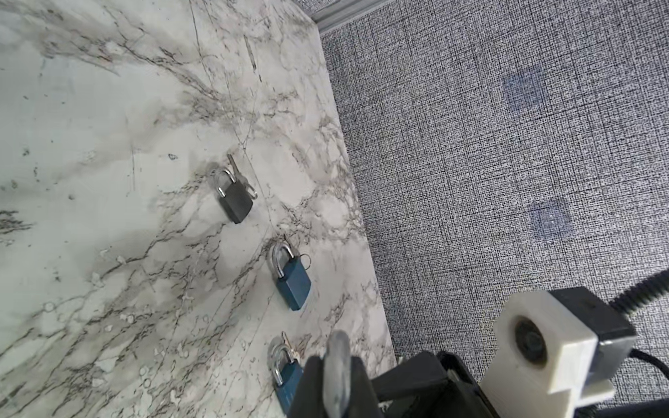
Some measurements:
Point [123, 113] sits 9.5 in from the camera.
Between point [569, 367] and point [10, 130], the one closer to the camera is point [569, 367].
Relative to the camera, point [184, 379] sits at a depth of 9.8 in.
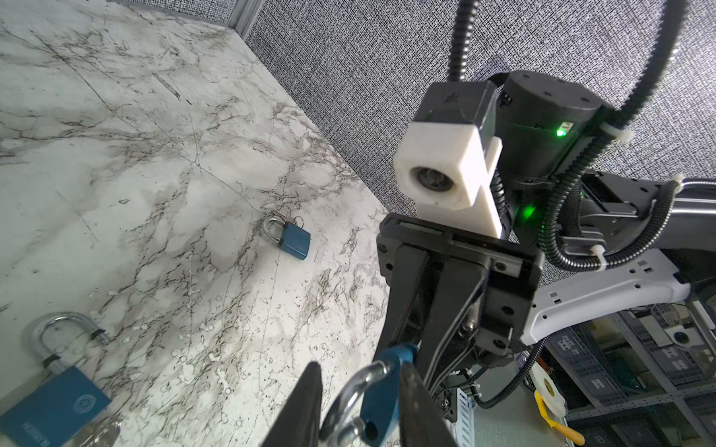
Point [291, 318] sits 12.8 in from the camera.
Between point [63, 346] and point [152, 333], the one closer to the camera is point [63, 346].
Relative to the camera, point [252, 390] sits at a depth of 10.1 in.
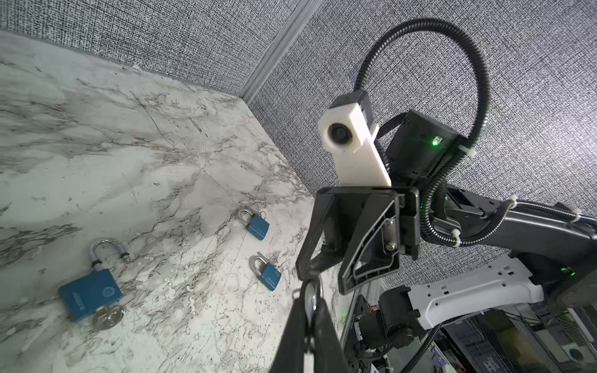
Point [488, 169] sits 23.2 in from the camera.
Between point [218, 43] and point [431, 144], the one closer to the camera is point [431, 144].
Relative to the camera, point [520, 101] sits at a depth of 21.1 in.
